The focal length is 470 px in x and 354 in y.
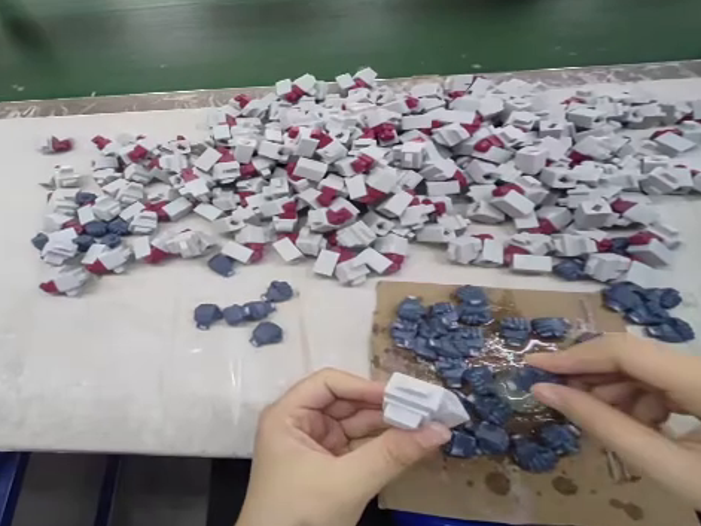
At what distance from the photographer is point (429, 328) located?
350 millimetres

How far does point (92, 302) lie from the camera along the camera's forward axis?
34.6 centimetres

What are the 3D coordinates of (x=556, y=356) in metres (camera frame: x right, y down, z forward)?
(0.081, 0.050, 0.240)

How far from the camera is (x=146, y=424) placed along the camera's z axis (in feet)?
1.019

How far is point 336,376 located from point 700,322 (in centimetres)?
27.6

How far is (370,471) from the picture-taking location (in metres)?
0.223

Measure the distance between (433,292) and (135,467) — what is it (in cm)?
73.2

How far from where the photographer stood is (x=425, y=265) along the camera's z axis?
39.0cm

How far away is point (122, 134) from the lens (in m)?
0.409

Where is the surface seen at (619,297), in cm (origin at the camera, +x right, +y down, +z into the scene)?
(17.2, 2.6, 38.3)

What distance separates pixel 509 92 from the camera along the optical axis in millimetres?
446

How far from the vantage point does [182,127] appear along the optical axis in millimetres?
424

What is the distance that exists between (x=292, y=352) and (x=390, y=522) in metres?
0.291

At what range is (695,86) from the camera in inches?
19.60

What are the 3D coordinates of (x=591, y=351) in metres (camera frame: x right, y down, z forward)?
(0.091, 0.044, 0.231)
